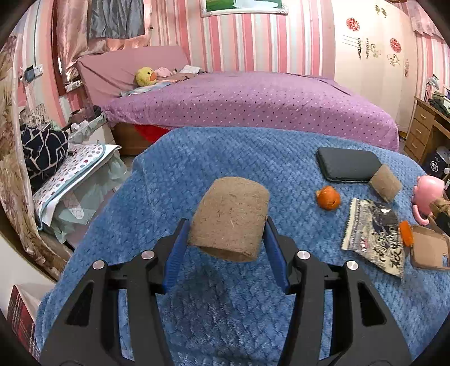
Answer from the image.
Query: Width across the brown cardboard tube, please. Use a full sentence.
Result: A gripper closing on the brown cardboard tube needs an opening of about 1.9 inches.
Query: The brown cardboard tube at x=229, y=221 and the blue blanket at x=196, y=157: distance? Use a full sentence.
Result: As the crow flies, the brown cardboard tube to the blue blanket is 8.7 inches.
Query: Please compare the brown cardboard tube and the blue blanket and say which is nearer to the camera. Use a full sentence.
Result: In the comparison between the brown cardboard tube and the blue blanket, the closer to the camera is the brown cardboard tube.
